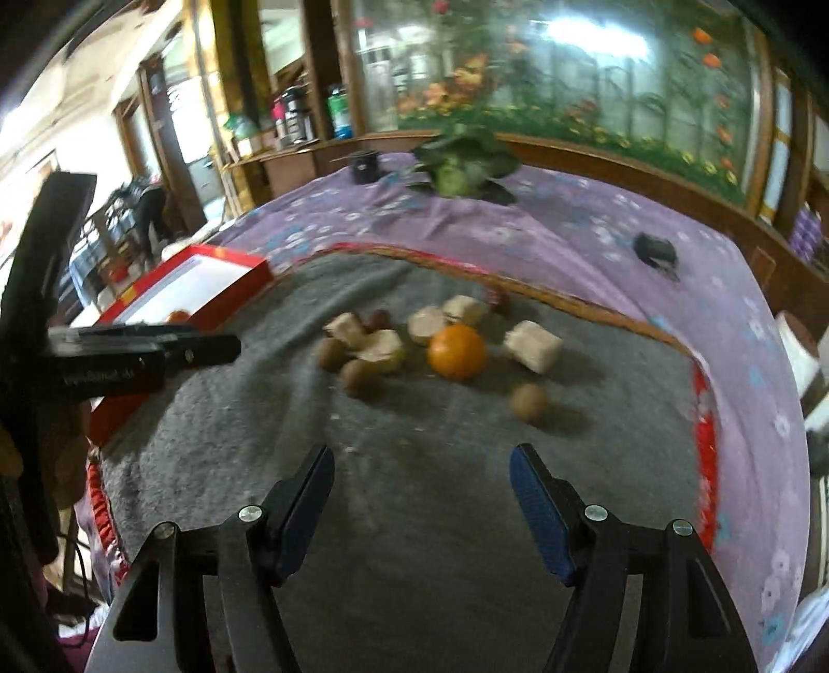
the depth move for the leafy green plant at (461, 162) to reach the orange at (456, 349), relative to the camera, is closer
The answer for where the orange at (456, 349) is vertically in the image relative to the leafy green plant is down.
